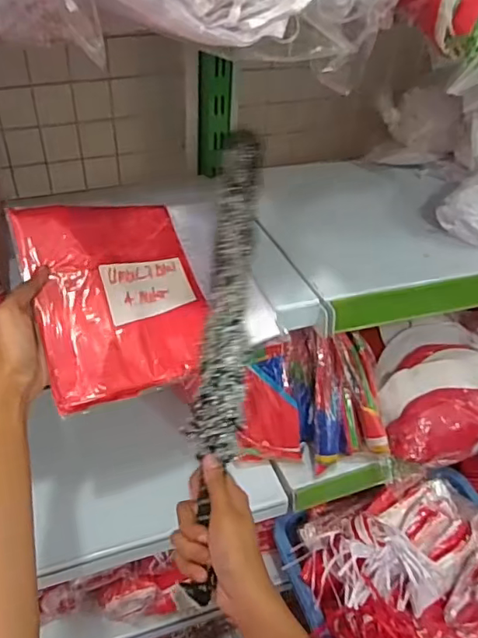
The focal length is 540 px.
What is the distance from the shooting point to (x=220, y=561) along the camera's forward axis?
424mm

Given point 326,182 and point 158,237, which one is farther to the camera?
point 326,182

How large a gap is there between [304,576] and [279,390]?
337 mm

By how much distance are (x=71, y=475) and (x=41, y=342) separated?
398mm

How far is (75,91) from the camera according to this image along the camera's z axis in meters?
0.724

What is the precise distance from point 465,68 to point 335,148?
22.97 inches

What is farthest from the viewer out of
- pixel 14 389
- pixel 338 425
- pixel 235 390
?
pixel 338 425

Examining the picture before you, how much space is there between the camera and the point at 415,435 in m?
0.802

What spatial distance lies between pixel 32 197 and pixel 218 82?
0.306 meters

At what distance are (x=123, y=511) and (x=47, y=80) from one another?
594mm

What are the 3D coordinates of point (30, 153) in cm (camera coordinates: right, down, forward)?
(-28.8, -22.7, 74.8)

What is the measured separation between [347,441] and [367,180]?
404 mm

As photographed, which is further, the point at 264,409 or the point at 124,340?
the point at 264,409

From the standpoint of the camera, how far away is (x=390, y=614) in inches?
29.02

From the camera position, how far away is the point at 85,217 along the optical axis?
0.507 meters

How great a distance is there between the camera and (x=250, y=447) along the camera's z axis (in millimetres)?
807

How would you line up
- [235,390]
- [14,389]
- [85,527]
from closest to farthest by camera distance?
[14,389]
[235,390]
[85,527]

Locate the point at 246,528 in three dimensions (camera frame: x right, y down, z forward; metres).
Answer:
(0.006, 0.174, 0.439)

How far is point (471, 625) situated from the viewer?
2.821 ft

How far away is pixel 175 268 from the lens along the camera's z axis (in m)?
0.564

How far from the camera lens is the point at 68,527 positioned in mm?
724

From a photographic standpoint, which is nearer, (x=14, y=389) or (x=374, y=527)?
(x=14, y=389)

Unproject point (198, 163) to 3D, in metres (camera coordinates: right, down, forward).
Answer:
(-0.062, -0.234, 0.834)
